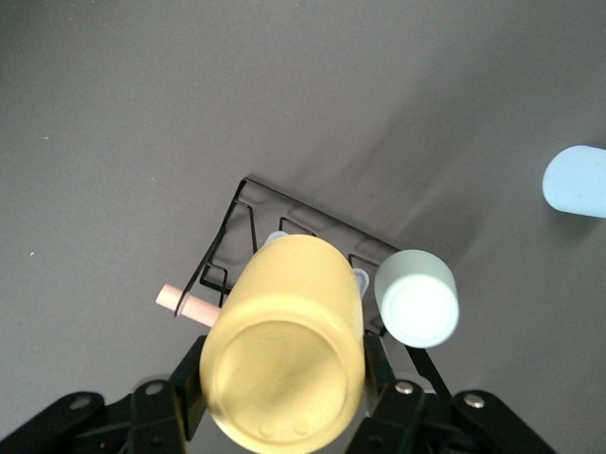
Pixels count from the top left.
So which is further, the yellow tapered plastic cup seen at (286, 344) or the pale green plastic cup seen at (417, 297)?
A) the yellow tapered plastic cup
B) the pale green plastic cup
B
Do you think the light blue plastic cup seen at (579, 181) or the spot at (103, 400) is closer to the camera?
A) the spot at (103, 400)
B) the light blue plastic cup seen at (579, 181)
A
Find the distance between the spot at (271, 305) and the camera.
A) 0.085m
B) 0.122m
B
